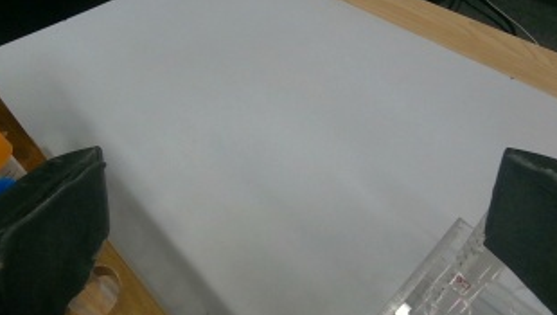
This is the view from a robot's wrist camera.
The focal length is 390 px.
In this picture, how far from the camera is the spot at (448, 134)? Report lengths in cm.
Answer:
It's about 31.4 cm away.
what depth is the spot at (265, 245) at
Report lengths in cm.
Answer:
That's 25.5 cm.
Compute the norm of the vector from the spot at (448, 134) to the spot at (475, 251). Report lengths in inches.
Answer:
Close to 6.8 in.
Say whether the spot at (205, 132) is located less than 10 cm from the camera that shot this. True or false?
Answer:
false
